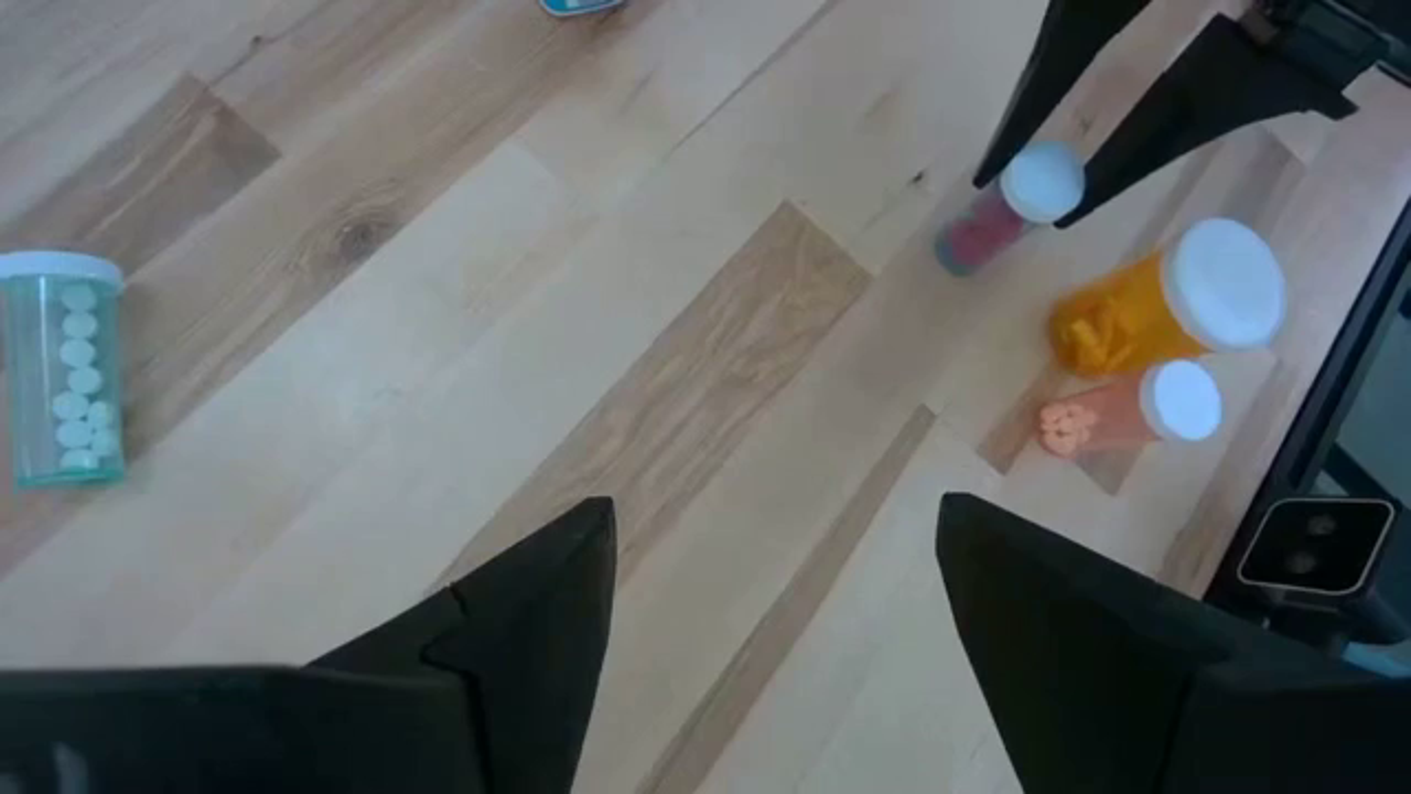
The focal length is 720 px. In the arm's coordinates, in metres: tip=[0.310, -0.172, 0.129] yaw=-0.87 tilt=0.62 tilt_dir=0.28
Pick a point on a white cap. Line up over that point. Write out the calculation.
White cap: at (1178, 384)
Spot straight below the gripper: (631, 542)
Error right in the picture ≈ 0.163 m
Error up in the picture ≈ 0.049 m
Picture right, in the arm's axes = (cos(yaw), sin(yaw)) = (cos(-0.87), sin(-0.87)) = (0.645, -0.764)
Picture up, in the arm's axes = (-sin(yaw), cos(yaw)) = (0.764, 0.645)
Move = error right × picture right + error up × picture up = 0.163 × (0.645, -0.764) + 0.049 × (0.764, 0.645) = (0.143, -0.093) m
Goal = tip + move = (0.310, -0.172) + (0.143, -0.093) = (0.453, -0.265) m
Length of the move = √(0.143² + (-0.093)²) = 0.171 m
Lined up before moving (within 0.02 m)? 0.171 ≥ 0.02, so no
